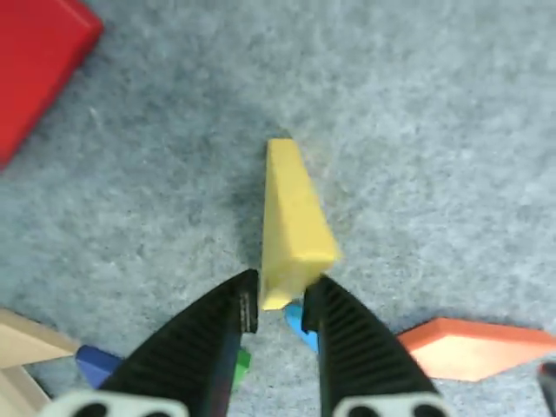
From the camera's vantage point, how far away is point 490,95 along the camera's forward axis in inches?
4.63

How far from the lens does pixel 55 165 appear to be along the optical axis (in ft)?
0.43

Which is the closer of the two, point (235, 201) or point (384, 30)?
point (384, 30)

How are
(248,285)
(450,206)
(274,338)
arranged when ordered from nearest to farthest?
1. (248,285)
2. (450,206)
3. (274,338)

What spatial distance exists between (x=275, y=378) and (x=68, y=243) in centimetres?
10.4

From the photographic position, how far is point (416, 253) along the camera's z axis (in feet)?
0.47

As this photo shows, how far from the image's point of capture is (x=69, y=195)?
138 mm

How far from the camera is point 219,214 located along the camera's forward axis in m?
0.14

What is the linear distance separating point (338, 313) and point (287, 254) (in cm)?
2.2

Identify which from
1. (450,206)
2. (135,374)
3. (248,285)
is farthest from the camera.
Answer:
(450,206)

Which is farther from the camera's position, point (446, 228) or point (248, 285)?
point (446, 228)

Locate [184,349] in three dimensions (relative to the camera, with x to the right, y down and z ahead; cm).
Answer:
(-2.3, 3.1, 8.8)

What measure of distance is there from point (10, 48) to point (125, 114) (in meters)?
0.03

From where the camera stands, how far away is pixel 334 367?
8.5 centimetres

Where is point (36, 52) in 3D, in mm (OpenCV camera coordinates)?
(-69, -43, 108)

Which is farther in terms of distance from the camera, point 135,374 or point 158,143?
point 158,143

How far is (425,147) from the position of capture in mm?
125

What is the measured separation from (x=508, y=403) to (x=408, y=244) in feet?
0.34

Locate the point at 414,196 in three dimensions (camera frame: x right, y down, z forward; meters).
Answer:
(0.043, -0.004, 0.133)

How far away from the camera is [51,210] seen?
14.0 cm

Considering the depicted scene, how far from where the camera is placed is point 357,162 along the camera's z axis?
5.06 inches

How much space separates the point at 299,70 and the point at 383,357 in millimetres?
81

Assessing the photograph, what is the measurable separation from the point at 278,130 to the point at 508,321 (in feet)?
0.39
